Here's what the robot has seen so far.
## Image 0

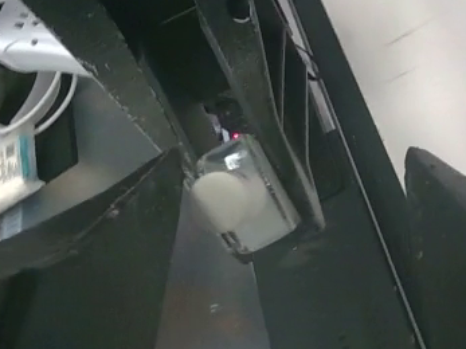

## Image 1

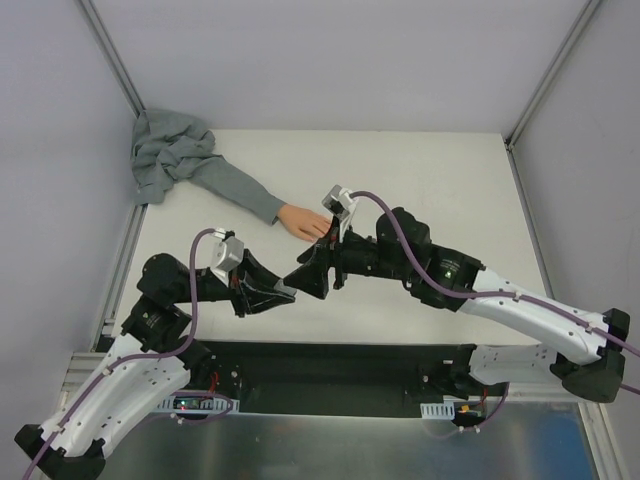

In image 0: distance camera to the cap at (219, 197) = 0.15 meters
